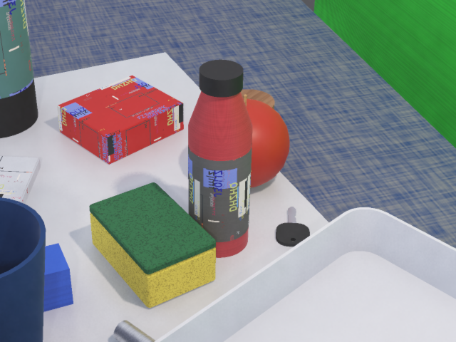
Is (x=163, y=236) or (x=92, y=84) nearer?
(x=163, y=236)

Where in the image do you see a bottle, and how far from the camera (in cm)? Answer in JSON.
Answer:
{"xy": [221, 157], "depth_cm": 58.7}

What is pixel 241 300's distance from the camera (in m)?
0.558

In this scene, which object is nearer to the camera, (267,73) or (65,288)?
(65,288)

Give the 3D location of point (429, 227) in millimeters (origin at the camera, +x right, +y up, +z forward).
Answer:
(160, -45, 678)

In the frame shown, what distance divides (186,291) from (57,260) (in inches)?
3.64

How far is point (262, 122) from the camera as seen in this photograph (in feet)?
2.218

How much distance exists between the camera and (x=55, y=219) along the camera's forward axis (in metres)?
0.673

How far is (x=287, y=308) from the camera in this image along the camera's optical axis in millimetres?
590

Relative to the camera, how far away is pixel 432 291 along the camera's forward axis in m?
0.607

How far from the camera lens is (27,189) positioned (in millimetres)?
695

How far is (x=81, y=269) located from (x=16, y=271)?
0.158 m

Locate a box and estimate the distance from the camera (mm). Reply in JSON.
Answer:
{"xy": [120, 118], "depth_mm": 747}

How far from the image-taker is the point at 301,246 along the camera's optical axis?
58.7cm

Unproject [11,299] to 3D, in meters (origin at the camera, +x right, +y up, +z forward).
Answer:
(-0.121, -0.072, 0.477)

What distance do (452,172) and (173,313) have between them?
0.974 feet

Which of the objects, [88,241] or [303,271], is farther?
[88,241]

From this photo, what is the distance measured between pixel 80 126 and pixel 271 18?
0.347 meters

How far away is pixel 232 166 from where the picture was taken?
1.948 ft
